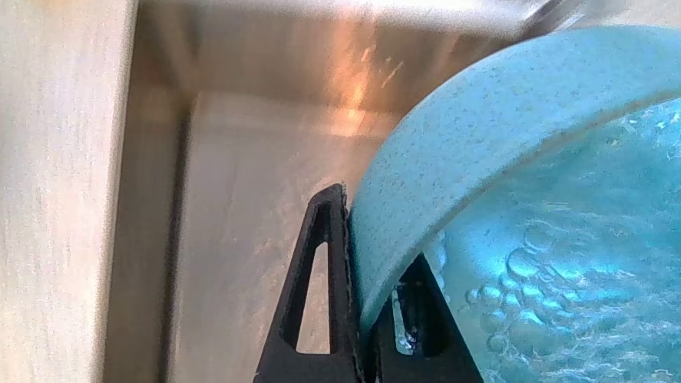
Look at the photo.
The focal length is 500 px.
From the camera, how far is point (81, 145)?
Around 11.1 inches.
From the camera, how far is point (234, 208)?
Around 20.0 inches.
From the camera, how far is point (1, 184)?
Around 10.5 inches.
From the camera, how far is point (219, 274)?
Around 19.4 inches.
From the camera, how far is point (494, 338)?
Around 6.0 inches.
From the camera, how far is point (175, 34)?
Around 13.5 inches.
